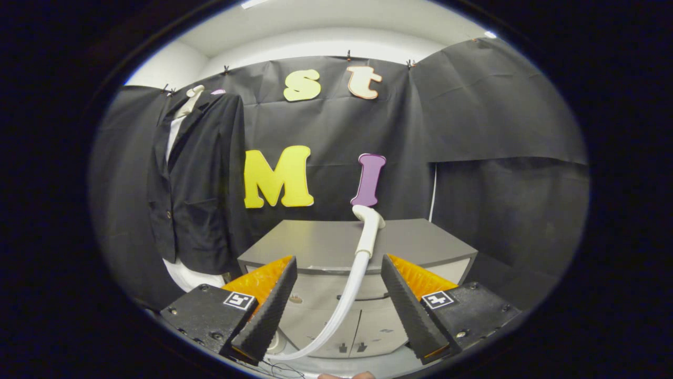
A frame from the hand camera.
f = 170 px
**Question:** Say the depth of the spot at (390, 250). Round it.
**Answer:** 35 cm.

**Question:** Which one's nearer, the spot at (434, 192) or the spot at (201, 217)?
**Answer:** The spot at (201, 217).

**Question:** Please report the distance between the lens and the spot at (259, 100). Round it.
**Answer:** 68 cm.

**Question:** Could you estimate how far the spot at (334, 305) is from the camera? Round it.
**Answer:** 29 cm.

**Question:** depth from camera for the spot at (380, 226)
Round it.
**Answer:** 51 cm.

